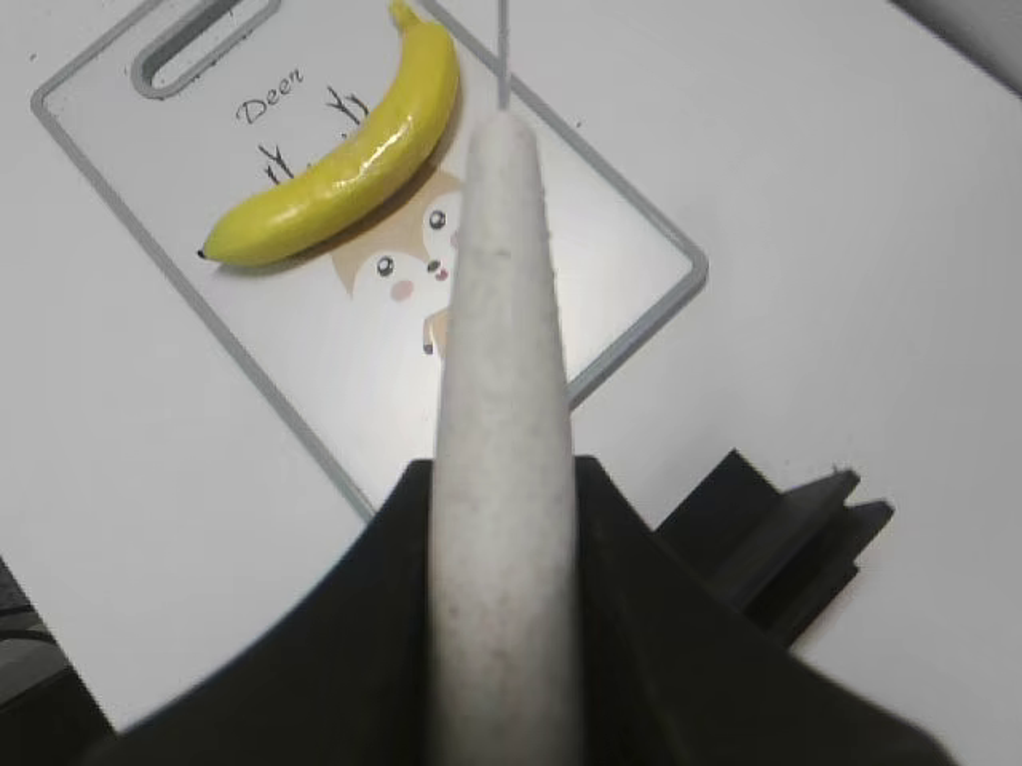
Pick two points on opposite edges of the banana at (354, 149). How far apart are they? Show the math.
Actual size ≈ 16.4 cm
Endpoints: (264, 263), (447, 32)
Apparent size = sqrt((447 - 264)^2 + (263 - 32)^2) = 295 px
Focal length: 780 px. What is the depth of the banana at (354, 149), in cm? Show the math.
Depth = focal length * actual size / apparent size = 780 * 16.4 / 295 = 43.4 cm
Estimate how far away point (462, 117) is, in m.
0.45
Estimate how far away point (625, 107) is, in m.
0.45
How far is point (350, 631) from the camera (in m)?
0.08
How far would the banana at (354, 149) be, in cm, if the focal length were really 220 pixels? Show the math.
Depth = focal length * actual size / apparent size = 220 * 16.4 / 295 = 12.2 cm
